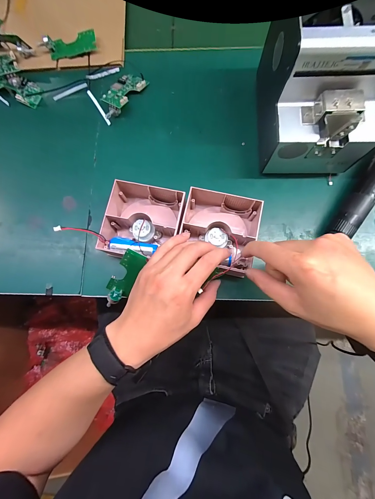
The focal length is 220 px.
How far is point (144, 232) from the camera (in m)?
0.297
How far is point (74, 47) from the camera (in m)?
0.379
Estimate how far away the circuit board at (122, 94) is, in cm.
37.0
